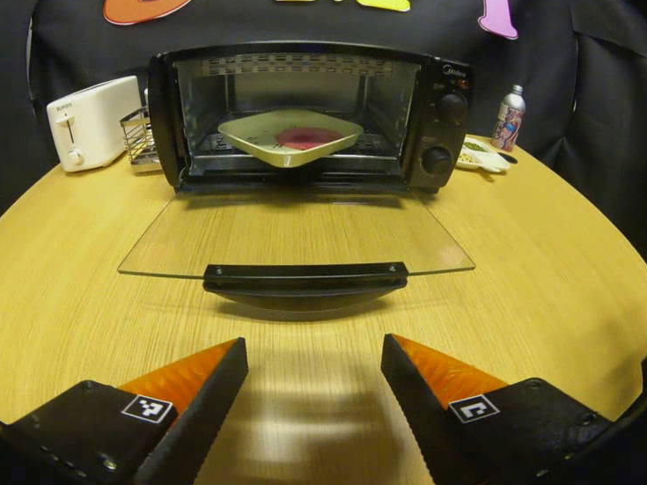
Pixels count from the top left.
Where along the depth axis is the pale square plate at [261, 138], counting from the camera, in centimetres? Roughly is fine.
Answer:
About 29 cm.
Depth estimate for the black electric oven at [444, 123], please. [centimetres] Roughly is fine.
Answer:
It's 24 cm away.
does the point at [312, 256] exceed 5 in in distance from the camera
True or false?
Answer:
True
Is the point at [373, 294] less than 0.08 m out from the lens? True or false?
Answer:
False
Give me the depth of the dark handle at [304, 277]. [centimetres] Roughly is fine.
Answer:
Approximately 17 cm.
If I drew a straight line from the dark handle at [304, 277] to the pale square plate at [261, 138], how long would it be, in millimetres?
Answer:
Approximately 206 mm.
